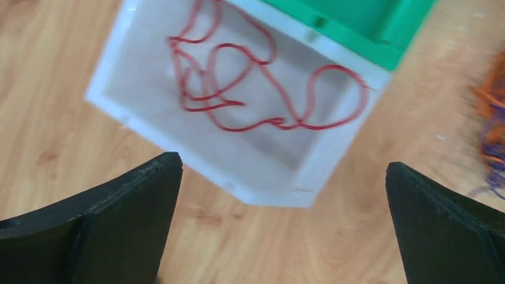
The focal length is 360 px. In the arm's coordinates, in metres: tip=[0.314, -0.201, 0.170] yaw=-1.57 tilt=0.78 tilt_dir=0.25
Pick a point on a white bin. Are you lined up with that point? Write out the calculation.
White bin: at (271, 165)
Spot straight below the gripper: (320, 127)
Error right in the picture ≈ -0.045 m
Error up in the picture ≈ -0.039 m
Picture right, in the arm's axes = (cos(yaw), sin(yaw)) = (cos(-1.57), sin(-1.57)) = (0.001, -1.000)
Picture up, in the arm's axes = (-sin(yaw), cos(yaw)) = (1.000, 0.001)
Move = error right * picture right + error up * picture up = -0.045 * (0.001, -1.000) + (-0.039) * (1.000, 0.001) = (-0.039, 0.045) m
Target = tip + move = (0.314, -0.201) + (-0.039, 0.045) = (0.275, -0.156) m
Distance to move = sqrt((-0.039)^2 + 0.045^2) = 0.060 m
Lined up (within 0.02 m)? 0.060 >= 0.02, so no
